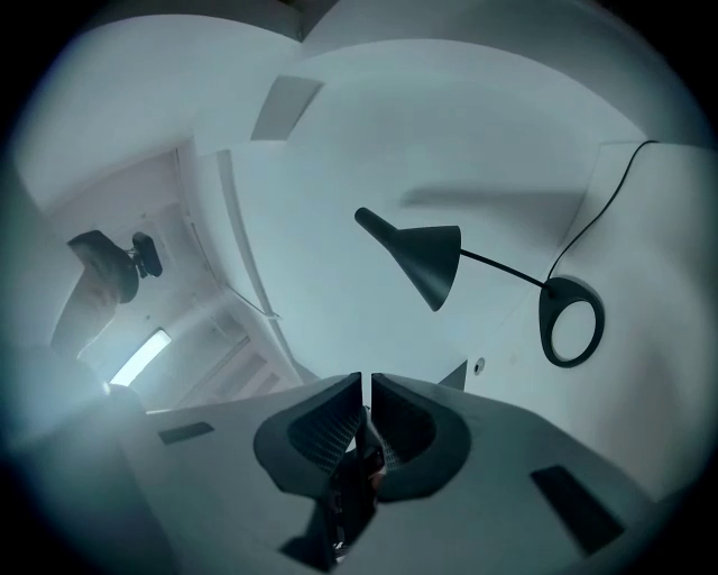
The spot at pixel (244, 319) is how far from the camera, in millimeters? ~1899 mm
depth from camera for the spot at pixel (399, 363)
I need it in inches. ~32.8 in
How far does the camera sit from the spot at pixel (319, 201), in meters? ~0.509 m
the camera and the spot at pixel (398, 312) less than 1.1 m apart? Yes
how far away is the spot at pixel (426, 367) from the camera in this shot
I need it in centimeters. ~74.7 cm
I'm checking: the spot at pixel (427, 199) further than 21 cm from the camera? Yes
